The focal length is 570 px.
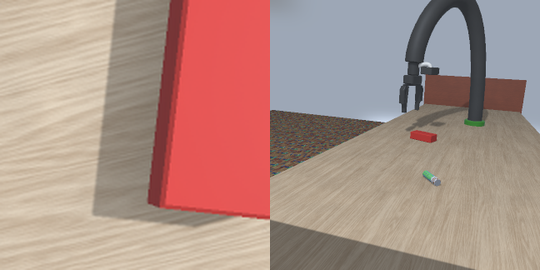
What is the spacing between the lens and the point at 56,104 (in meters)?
0.205

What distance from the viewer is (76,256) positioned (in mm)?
204

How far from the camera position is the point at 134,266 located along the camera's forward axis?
0.207m

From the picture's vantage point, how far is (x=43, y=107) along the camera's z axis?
0.204 metres

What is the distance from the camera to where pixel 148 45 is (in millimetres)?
212

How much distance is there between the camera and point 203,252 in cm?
21.2
